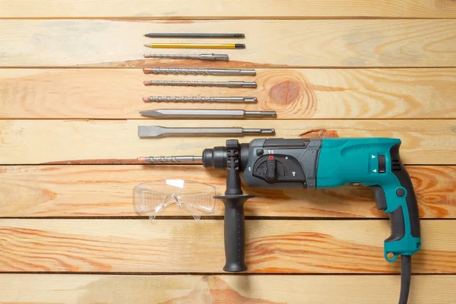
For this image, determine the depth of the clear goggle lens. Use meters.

1.099 metres

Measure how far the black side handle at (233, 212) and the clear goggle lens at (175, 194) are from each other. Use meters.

0.126 metres

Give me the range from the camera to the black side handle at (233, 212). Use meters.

1.034 metres

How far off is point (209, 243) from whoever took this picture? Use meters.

1.097 metres

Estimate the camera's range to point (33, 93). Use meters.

1.130 metres

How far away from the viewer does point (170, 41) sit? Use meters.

1.138 metres

